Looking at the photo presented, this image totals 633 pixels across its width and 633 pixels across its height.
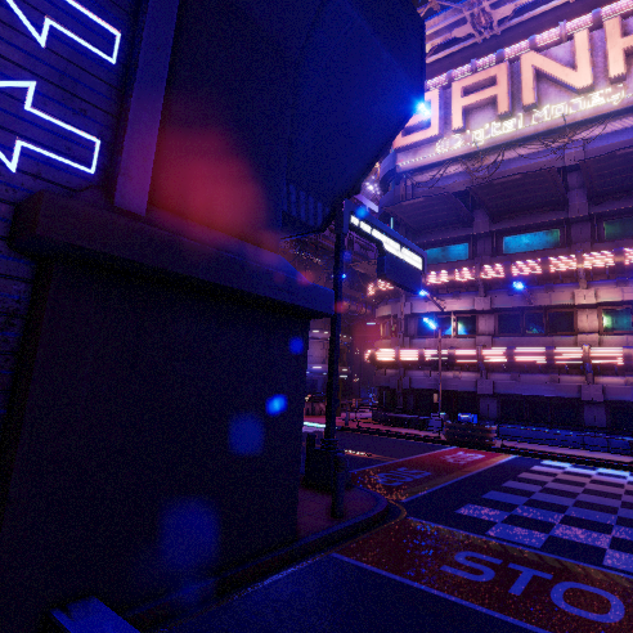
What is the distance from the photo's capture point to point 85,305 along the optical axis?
13.7 feet

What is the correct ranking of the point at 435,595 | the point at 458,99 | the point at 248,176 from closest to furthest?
the point at 435,595 < the point at 248,176 < the point at 458,99

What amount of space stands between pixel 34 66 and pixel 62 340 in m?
2.88

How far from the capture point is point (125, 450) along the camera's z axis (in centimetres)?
446

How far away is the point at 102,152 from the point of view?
15.5 ft

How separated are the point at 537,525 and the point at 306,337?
6.21 meters

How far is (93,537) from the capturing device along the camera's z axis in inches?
165

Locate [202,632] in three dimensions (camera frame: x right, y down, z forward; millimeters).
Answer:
(-1160, 3213, 4431)

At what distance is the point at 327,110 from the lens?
10312 mm

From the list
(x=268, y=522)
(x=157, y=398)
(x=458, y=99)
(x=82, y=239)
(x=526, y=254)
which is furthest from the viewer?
(x=458, y=99)

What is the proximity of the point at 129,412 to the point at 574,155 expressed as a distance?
998 inches

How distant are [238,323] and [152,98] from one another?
3.03m

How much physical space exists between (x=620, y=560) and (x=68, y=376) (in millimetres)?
8606

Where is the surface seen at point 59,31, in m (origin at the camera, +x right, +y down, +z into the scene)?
(-2.81, -3.14, 4.41)

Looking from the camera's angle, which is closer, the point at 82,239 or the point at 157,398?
the point at 82,239

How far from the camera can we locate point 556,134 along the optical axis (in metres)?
22.1

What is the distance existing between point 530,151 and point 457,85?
6.38 m

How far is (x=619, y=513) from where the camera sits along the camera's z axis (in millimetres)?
9599

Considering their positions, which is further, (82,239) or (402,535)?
(402,535)

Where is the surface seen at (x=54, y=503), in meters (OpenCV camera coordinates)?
(-2.40, 1.71, 3.95)

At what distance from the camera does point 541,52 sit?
23.4m

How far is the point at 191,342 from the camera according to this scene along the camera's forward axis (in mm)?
5128

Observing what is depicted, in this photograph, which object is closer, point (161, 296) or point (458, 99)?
point (161, 296)
